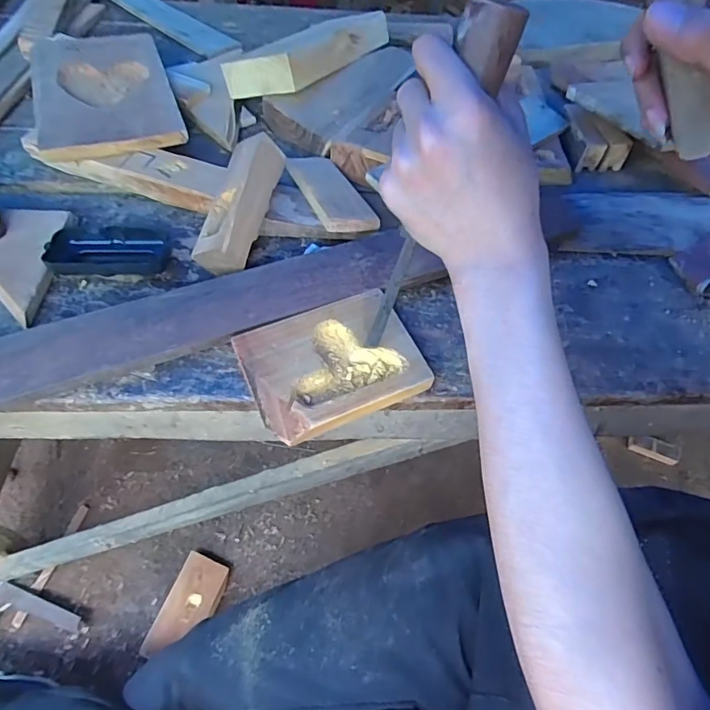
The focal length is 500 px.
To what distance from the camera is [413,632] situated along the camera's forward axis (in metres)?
0.429

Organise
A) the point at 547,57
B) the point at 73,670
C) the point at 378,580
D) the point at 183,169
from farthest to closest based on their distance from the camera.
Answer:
1. the point at 73,670
2. the point at 547,57
3. the point at 183,169
4. the point at 378,580

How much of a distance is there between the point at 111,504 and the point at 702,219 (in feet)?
3.651

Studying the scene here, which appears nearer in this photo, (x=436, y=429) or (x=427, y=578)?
(x=427, y=578)

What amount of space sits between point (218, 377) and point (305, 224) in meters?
0.192

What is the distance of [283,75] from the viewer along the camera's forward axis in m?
0.570

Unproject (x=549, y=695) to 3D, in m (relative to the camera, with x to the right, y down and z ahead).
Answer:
(0.086, 0.152, 0.222)

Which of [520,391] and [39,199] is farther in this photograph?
[39,199]

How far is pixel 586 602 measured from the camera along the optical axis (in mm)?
225

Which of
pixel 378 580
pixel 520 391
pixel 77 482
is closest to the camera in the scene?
pixel 520 391

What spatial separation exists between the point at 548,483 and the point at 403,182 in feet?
0.593

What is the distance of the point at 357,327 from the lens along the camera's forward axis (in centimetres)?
43.9

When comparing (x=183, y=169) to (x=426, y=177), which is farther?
(x=183, y=169)

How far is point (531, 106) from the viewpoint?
2.095 ft

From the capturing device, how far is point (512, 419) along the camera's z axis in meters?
0.266

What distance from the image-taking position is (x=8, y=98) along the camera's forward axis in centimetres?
63.2

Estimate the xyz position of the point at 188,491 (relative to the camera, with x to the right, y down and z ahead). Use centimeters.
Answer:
(-35.8, 29.4, 106.8)

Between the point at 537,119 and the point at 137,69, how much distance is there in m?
0.504

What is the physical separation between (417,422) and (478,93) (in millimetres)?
325

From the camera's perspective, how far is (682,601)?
0.981 feet

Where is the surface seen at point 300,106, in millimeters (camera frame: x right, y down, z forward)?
(-65, -295, 591)

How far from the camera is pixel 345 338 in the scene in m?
0.439

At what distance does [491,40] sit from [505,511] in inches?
9.45
